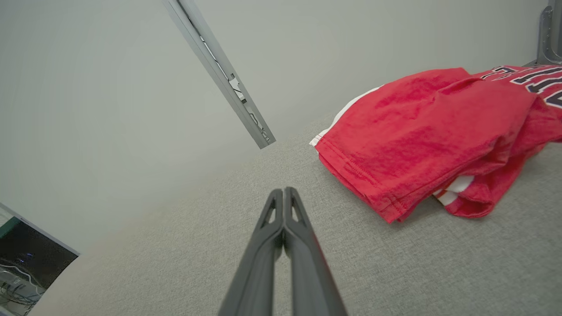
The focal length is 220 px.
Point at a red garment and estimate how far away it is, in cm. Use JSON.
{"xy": [448, 125], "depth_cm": 17.8}
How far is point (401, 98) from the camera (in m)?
0.236
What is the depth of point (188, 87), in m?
0.695
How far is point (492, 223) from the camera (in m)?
0.153
